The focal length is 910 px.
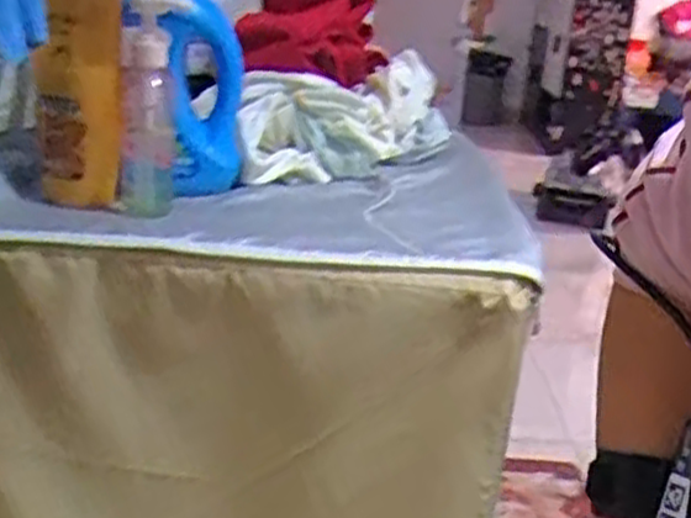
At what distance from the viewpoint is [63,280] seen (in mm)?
731

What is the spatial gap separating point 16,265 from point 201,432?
20.8 centimetres

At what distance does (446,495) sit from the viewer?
811 millimetres

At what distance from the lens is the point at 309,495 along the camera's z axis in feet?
2.615

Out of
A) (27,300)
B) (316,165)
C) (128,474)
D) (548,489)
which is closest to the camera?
(27,300)

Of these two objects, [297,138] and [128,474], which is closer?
[128,474]

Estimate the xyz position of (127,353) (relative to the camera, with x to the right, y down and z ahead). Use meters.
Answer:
(-0.180, 0.078, 0.757)

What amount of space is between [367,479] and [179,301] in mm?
226

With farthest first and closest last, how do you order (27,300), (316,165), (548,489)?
(548,489)
(316,165)
(27,300)

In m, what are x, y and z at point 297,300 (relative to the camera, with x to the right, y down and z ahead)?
(-0.039, 0.034, 0.755)

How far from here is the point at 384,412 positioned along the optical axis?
2.564 ft

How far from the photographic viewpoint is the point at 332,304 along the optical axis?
75.8 centimetres

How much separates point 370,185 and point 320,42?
0.180m

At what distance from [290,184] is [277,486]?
1.028 feet

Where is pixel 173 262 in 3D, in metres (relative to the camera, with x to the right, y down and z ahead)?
(-0.139, 0.002, 0.739)

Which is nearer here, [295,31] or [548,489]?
[295,31]

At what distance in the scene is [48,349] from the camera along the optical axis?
2.387 feet

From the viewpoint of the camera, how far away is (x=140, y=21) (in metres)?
0.787

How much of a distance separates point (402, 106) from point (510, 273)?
34.3 cm

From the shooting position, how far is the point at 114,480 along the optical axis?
0.781 meters

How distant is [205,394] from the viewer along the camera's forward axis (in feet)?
2.559

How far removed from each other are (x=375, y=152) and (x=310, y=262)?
0.934 ft
